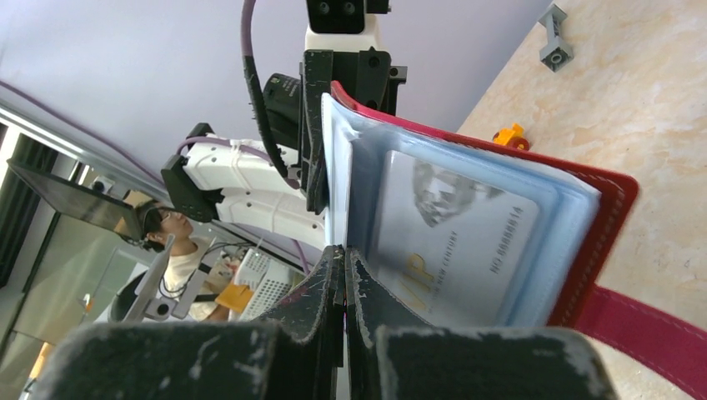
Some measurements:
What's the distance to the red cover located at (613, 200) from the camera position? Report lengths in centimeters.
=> 9.7 centimeters
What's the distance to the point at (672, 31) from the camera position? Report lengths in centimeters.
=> 38.9 centimeters
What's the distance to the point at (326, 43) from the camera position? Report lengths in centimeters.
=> 26.6 centimeters
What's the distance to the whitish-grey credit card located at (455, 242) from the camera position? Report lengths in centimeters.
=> 11.9 centimeters
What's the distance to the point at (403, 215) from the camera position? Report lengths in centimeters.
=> 12.8 centimeters
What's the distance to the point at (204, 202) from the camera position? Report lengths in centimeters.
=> 50.4 centimeters
